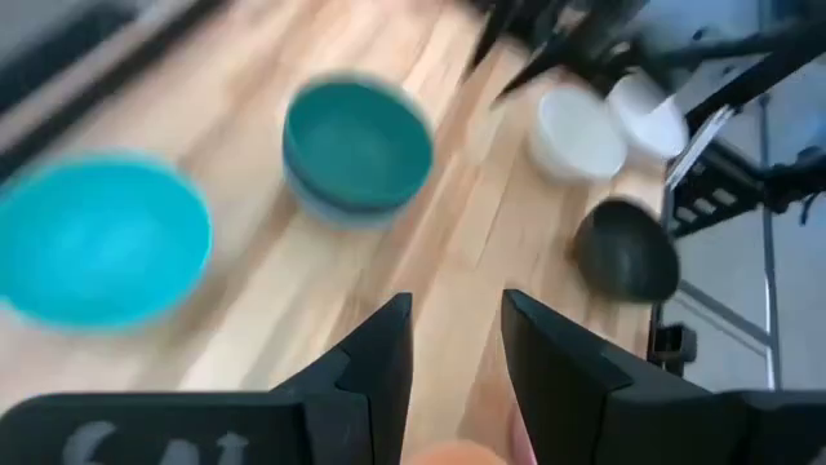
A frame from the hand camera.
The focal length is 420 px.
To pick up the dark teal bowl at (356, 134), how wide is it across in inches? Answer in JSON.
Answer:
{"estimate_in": 5.8}
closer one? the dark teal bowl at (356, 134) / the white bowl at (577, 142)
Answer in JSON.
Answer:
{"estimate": "dark teal bowl"}
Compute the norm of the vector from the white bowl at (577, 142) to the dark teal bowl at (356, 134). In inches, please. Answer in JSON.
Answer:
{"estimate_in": 14.5}
